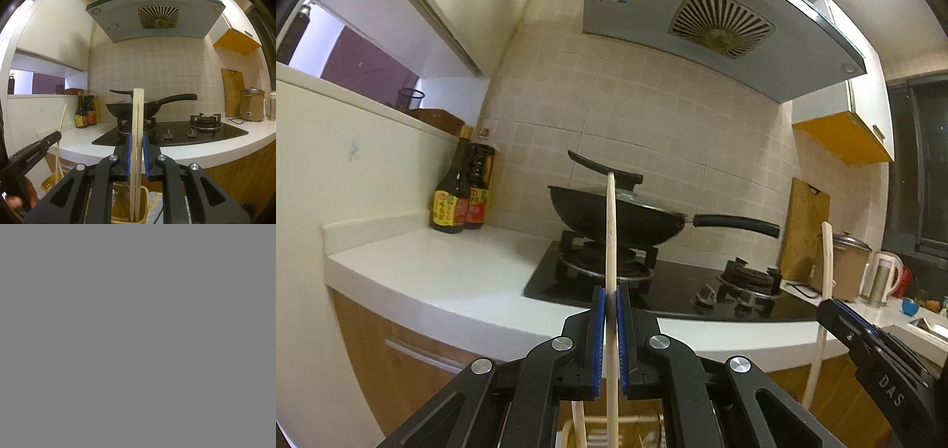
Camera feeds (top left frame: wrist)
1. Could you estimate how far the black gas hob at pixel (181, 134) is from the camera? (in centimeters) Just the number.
44.0
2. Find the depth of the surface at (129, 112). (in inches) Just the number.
19.2
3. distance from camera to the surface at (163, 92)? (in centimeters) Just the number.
83.2
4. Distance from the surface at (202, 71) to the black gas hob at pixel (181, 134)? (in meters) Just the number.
0.665
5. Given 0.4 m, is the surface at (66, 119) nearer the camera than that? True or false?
false
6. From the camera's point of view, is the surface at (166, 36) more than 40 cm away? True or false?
true
